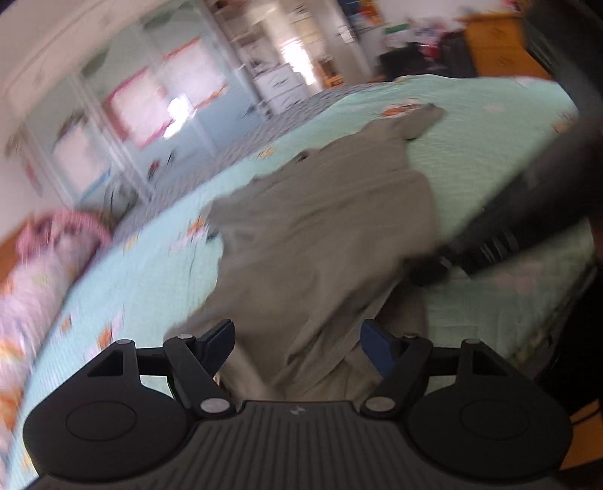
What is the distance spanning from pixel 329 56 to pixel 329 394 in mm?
3611

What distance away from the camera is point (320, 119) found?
93.0 centimetres

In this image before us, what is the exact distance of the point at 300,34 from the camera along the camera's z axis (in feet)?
8.12

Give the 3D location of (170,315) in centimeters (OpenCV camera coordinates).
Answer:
(-19.3, 9.1, 39.2)

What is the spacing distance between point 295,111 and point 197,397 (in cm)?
156.9

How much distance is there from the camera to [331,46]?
2.56m

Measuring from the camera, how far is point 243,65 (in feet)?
6.66

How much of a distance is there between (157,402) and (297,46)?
345.3 cm

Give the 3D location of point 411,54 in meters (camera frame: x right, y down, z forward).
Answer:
(0.775, -1.358, 1.409)

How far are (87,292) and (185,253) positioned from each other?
593 mm

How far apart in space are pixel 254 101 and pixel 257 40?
0.84 metres

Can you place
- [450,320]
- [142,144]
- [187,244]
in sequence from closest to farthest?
[450,320] < [187,244] < [142,144]

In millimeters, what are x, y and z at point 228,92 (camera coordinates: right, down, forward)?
(-593, -1424, 2109)

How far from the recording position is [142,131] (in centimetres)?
200.6

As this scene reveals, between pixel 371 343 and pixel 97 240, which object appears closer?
pixel 371 343

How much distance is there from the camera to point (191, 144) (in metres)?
2.21

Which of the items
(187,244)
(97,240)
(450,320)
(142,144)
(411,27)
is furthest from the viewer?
(142,144)

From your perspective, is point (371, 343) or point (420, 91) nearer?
point (371, 343)

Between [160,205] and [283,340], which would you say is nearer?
[283,340]

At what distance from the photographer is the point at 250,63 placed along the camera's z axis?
2.04 metres

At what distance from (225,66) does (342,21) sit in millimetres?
1212

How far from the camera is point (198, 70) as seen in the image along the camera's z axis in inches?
75.89

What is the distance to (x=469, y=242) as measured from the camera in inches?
5.77
